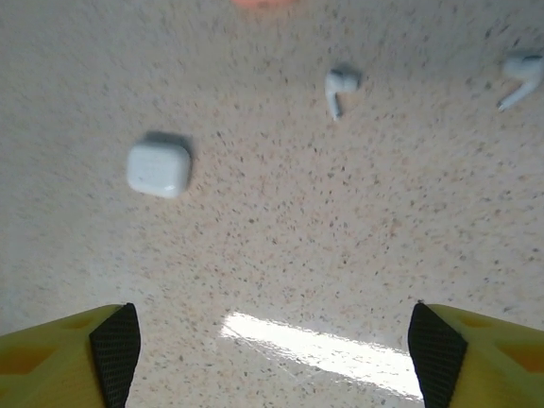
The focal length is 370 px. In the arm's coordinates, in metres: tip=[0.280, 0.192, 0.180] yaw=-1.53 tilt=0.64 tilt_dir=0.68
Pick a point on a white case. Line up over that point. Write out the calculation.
White case: pixel (160, 168)
Spot straight below the gripper: (376, 247)
Error right in the image ≈ -0.164 m
Error up in the image ≈ 0.058 m
Image right, in the arm's axes = (cos(yaw), sin(yaw)) = (cos(-1.53), sin(-1.53)) = (0.041, -0.999)
Image up, in the arm's axes = (-sin(yaw), cos(yaw)) = (0.999, 0.041)
Move = error right · image right + error up · image up = -0.164 · (0.041, -0.999) + 0.058 · (0.999, 0.041) = (0.051, 0.166) m
Target = tip + move = (0.280, 0.192) + (0.051, 0.166) = (0.331, 0.358) m
Distance to move = √(0.051² + 0.166²) = 0.174 m
Lined up before the move (within 0.02 m)? 0.174 ≥ 0.02, so no
